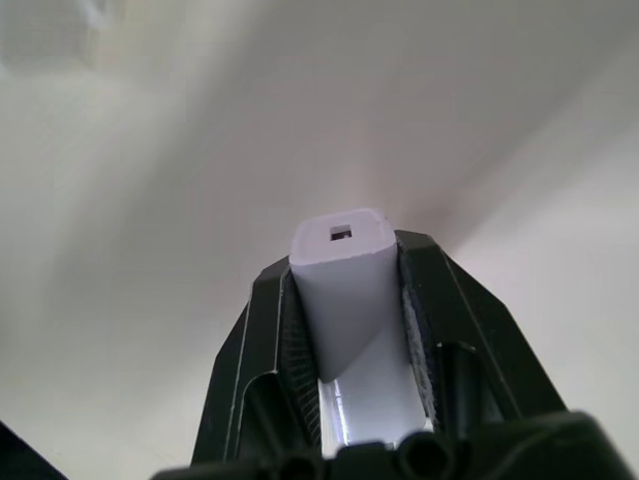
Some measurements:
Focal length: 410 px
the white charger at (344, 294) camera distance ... 0.078 m
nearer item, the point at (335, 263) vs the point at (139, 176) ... the point at (335, 263)
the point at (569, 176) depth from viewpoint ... 0.105 m
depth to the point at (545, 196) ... 0.108 m
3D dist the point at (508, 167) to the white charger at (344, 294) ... 0.062 m
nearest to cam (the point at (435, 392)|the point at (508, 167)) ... the point at (435, 392)
